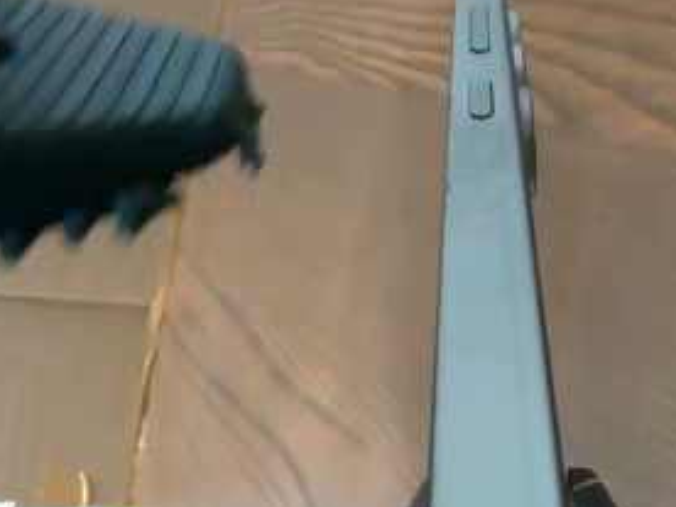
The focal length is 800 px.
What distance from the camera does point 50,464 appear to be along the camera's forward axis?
79.9 centimetres

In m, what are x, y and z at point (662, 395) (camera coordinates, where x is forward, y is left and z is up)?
(0.240, -0.103, -0.046)

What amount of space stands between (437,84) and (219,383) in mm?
334

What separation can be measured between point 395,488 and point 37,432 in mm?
502

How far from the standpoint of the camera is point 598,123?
28.0 centimetres

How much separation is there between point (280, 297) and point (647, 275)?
1.053ft

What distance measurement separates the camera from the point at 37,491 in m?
0.80

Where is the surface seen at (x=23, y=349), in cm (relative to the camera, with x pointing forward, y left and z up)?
(76.3, 27.1, -8.4)

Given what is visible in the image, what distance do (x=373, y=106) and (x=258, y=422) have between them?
0.759 feet

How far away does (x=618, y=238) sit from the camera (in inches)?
10.46

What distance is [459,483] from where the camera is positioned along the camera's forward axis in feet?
0.22

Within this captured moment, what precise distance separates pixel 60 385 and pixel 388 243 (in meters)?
0.47

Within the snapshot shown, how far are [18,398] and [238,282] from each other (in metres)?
0.28

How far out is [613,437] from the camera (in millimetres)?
257

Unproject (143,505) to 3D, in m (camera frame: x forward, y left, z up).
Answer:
(0.788, 0.176, -0.236)

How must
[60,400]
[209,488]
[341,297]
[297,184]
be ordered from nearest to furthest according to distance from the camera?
[341,297] < [297,184] < [209,488] < [60,400]

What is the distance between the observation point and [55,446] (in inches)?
31.29

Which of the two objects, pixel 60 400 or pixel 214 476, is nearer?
pixel 214 476

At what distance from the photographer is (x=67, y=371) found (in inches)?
30.76

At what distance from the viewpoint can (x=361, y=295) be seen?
0.44m

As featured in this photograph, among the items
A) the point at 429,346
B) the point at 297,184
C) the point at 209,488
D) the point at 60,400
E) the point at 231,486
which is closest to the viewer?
the point at 429,346

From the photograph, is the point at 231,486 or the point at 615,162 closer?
the point at 615,162

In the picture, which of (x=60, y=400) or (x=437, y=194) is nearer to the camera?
(x=437, y=194)
